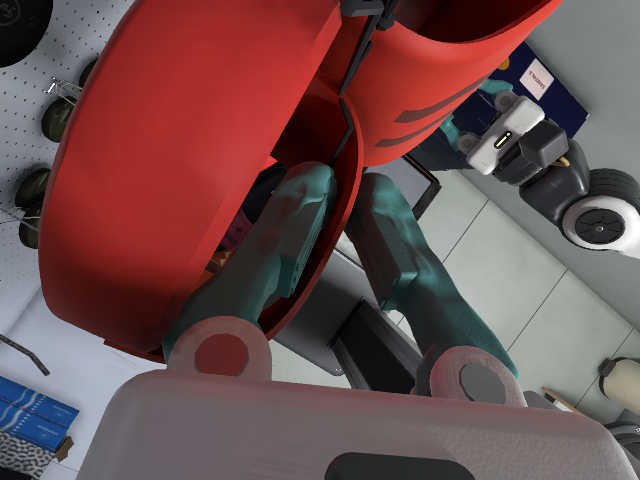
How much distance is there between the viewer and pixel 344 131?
4.23 inches

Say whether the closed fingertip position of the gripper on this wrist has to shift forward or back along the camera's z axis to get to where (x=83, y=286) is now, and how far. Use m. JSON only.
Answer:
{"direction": "back", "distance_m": 0.072}

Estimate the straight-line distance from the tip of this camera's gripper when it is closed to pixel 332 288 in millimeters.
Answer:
1223

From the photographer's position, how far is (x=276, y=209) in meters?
0.099

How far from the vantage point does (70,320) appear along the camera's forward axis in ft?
0.210

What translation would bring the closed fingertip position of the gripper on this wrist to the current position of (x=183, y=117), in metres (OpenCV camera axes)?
(-0.022, 0.002, -0.082)

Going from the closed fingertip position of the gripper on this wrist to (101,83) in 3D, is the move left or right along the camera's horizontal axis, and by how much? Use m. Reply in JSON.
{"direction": "left", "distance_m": 0.029}

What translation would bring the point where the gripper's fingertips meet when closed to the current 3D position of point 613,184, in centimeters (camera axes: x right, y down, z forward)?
(25.7, -3.4, 20.3)

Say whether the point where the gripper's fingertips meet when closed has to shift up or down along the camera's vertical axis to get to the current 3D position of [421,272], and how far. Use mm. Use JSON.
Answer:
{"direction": "down", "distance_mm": 24}

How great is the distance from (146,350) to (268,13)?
0.198 ft

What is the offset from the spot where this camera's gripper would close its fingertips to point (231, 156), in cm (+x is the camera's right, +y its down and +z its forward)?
(-1.7, 0.6, -8.0)

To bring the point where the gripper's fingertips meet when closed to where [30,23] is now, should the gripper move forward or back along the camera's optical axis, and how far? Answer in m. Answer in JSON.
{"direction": "forward", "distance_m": 0.148}

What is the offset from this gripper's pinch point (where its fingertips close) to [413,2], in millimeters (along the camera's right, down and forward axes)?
(31, -78, 21)

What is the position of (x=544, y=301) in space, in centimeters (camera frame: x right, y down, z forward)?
(113.9, 31.2, 183.7)

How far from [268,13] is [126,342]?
0.190 feet

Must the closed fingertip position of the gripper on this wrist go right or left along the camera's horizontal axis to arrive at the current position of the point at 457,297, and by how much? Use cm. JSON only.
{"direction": "right", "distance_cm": 2.7}

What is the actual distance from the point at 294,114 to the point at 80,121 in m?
0.095

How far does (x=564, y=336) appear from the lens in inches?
74.80

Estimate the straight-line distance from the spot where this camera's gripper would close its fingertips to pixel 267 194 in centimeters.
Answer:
69.8

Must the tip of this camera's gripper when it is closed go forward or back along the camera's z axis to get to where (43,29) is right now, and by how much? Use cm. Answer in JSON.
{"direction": "forward", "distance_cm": 16.0}
